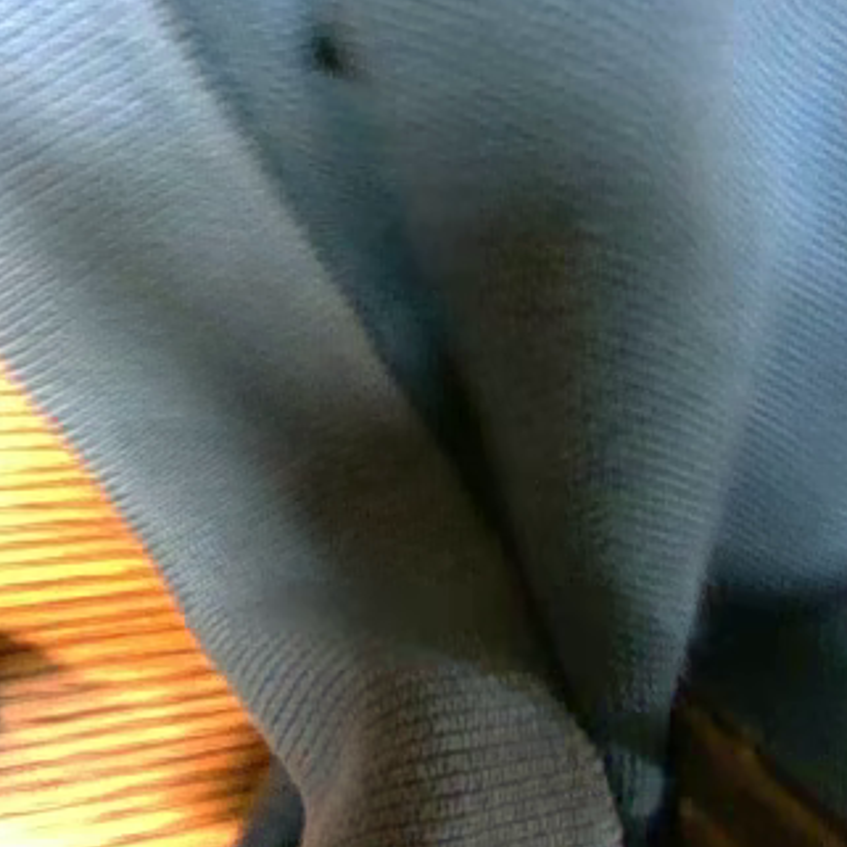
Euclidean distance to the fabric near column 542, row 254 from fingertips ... 5.4 centimetres
